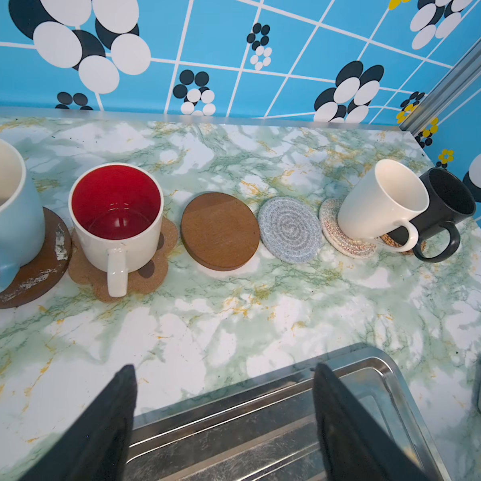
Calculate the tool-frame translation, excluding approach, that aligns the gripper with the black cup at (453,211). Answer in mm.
Move 321 mm right and 63 mm down.
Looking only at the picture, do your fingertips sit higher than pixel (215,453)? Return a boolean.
True.
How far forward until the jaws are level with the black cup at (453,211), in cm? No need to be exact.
27 cm.
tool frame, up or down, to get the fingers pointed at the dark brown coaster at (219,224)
The gripper should go down.
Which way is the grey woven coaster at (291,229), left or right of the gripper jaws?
Right, judging by the image.
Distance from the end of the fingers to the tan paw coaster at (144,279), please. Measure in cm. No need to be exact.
About 24 cm.
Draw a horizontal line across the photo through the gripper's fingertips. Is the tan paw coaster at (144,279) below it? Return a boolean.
False.
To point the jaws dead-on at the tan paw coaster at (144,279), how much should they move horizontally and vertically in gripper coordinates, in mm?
You'd move 88 mm left and 106 mm down.
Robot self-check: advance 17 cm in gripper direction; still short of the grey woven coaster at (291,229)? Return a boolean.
true
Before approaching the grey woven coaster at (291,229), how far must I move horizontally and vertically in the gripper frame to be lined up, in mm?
Go 108 mm right and 99 mm down.
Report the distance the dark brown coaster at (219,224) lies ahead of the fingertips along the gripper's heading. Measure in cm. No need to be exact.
It's 27 cm.
